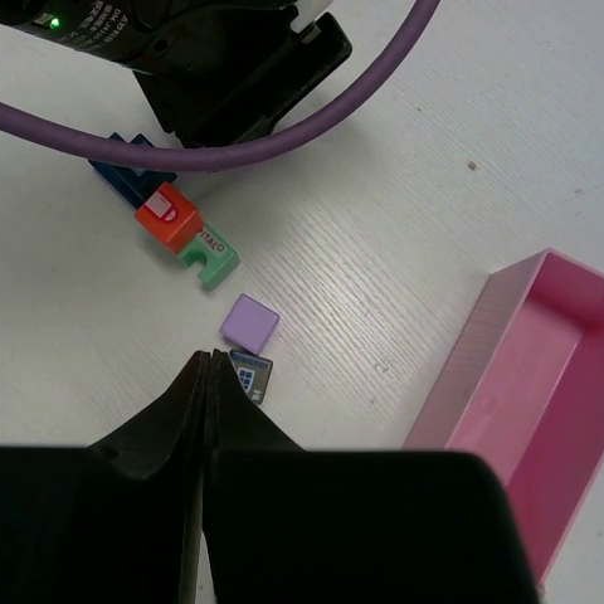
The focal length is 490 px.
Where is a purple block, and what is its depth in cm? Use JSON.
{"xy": [251, 324], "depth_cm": 31.8}
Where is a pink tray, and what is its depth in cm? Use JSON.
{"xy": [532, 390], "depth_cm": 32.4}
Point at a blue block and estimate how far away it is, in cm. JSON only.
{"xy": [136, 185], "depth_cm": 32.0}
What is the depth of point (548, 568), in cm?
25.2
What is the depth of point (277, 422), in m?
0.34
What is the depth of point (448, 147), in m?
0.35
